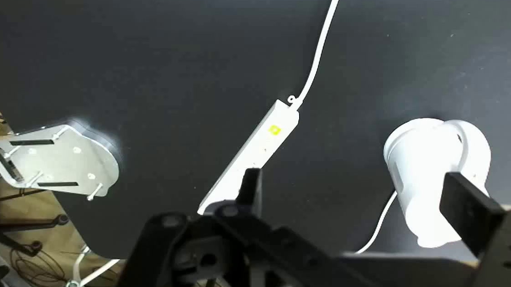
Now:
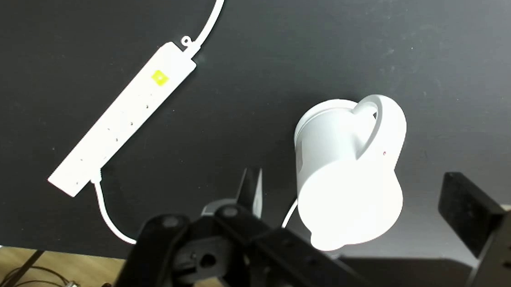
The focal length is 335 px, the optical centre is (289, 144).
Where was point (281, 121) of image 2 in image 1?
[371, 142]
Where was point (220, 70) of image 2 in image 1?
[318, 113]
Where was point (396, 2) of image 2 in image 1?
[463, 36]
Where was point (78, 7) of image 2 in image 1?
[207, 88]
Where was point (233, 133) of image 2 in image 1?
[332, 157]
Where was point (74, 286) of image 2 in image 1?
hidden
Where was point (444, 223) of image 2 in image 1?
out of view
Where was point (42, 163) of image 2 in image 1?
[189, 199]
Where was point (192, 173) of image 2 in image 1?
[302, 191]
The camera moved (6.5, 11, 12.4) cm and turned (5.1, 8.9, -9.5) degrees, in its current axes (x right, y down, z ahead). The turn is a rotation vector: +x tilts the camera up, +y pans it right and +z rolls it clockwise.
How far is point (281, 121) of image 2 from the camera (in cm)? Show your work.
Same point in image 1: (371, 142)
Lens distortion: small
Corrected for the turn = (371, 142) rotated by (-5.1, -8.9, 9.5) degrees = (315, 181)
Disparity in y = 181 − 121 = 60 px
Pixels from centre = 181 − 144 = 37 px
Depth = (focal length × move down − pixels from centre × move ahead) ÷ disparity = (335 × 11 − 37 × 12.4) ÷ 60 = (3685 − 458.8) ÷ 60 = 3226.2 ÷ 60 = 53.8 cm
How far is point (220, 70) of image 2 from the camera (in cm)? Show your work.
Same point in image 1: (318, 113)
Lens distortion: small
Corrected for the turn = (318, 113) rotated by (-5.1, -8.9, 9.5) degrees = (268, 144)
Disparity in y = 144 − 70 = 74 px
Pixels from centre = 144 − 144 = 0 px
Depth = (focal length × move down − pixels from centre × move ahead) ÷ disparity = (335 × 11 − 0 × 12.4) ÷ 74 = (3685 − 0) ÷ 74 = 3685 ÷ 74 = 49.8 cm
